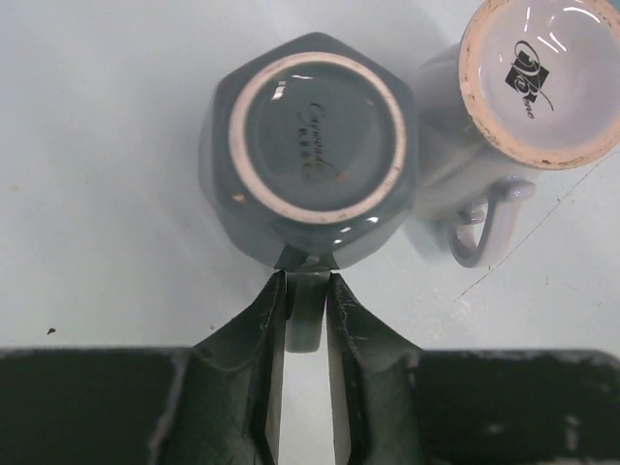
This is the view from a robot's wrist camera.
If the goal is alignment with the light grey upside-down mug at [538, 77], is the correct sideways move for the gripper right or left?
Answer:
right
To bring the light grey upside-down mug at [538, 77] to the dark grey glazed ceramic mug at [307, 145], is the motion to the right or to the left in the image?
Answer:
left
